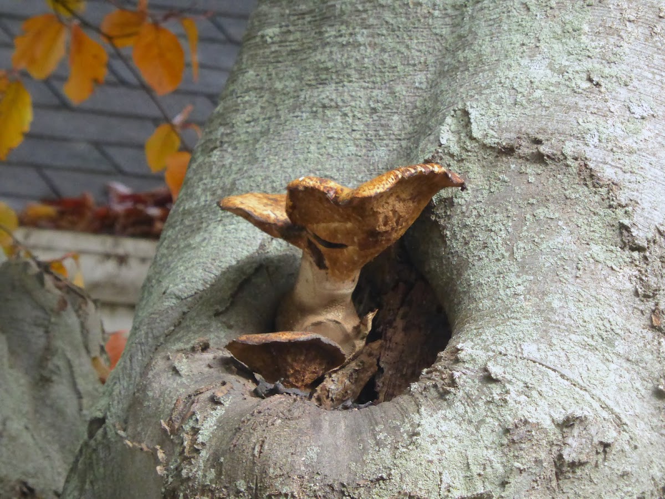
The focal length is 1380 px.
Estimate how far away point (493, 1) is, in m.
0.93
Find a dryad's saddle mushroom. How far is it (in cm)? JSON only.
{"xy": [330, 256], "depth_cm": 81.7}
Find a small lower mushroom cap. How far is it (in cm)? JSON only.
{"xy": [287, 356], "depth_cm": 80.7}
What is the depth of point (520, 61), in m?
0.88
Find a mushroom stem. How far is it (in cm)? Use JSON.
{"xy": [322, 306], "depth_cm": 85.1}
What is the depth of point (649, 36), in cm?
88.0
